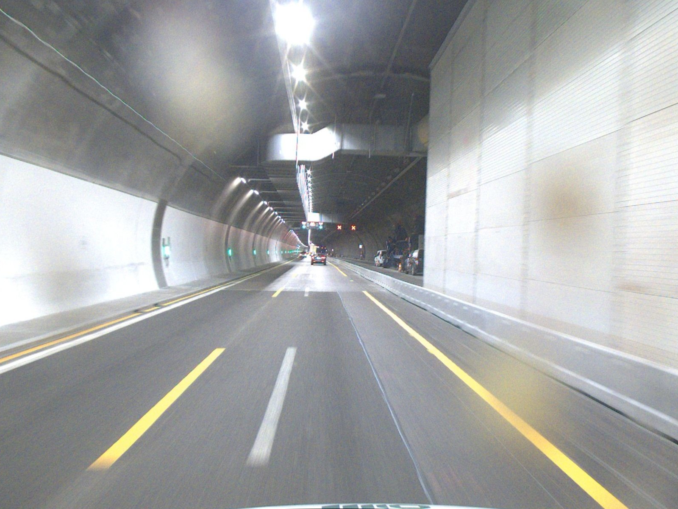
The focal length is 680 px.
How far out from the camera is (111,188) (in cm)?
1911

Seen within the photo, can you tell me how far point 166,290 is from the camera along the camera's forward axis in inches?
952

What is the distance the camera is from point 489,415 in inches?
255

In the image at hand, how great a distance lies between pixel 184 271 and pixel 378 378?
23022mm

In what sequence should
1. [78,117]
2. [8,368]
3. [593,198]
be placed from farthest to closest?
[78,117]
[593,198]
[8,368]

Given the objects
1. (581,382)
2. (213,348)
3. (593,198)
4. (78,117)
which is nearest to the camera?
(581,382)

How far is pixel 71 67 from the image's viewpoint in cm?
1302

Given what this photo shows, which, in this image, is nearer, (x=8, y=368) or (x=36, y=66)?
(x=8, y=368)

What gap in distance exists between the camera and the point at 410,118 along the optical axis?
100 feet

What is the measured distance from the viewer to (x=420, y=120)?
2946 cm

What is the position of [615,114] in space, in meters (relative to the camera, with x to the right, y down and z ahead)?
(3.67, -1.77, 9.08)

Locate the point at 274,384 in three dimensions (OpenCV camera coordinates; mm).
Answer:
(-736, 1416, 7816)

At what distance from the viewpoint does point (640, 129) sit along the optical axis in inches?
329

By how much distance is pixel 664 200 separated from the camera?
7.74 m

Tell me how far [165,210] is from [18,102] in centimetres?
1428

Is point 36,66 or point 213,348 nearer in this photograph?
point 213,348

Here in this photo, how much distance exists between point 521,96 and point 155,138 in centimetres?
1152

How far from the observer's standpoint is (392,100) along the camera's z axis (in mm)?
31110

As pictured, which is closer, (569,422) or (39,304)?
(569,422)

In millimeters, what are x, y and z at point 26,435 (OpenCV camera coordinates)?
(-2625, 1448, 5769)

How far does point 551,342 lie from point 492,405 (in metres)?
2.40

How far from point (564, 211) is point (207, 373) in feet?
20.0

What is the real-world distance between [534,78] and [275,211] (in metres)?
57.6
